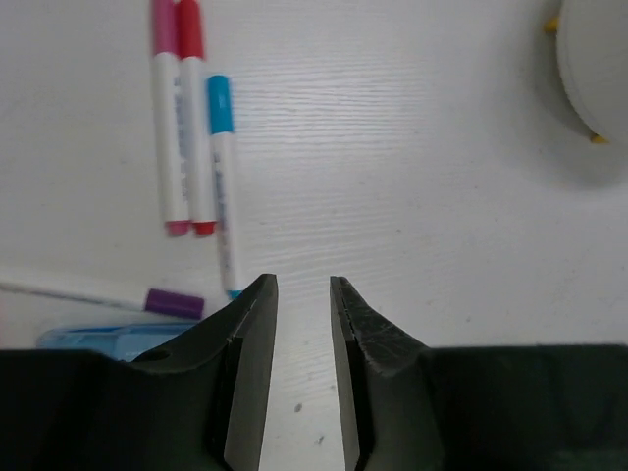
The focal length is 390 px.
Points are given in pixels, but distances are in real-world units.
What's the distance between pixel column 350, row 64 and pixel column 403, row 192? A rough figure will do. 8 centimetres
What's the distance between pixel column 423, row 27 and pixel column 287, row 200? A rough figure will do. 14 centimetres
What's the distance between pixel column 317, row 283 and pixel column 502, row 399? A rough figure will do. 20 centimetres
